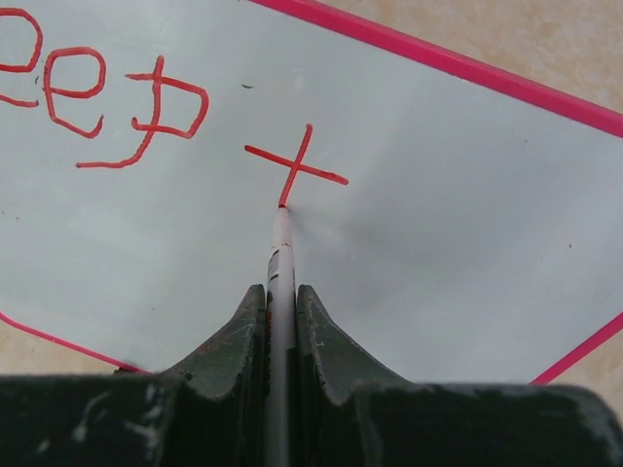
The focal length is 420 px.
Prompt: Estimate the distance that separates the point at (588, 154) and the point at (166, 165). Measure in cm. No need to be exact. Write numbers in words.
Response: Sixteen centimetres

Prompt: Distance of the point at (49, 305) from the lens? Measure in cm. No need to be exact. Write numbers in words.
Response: Twenty-eight centimetres

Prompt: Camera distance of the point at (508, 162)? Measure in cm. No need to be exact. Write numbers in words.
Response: Fifteen centimetres

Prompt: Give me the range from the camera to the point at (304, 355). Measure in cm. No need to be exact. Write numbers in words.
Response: Nine centimetres

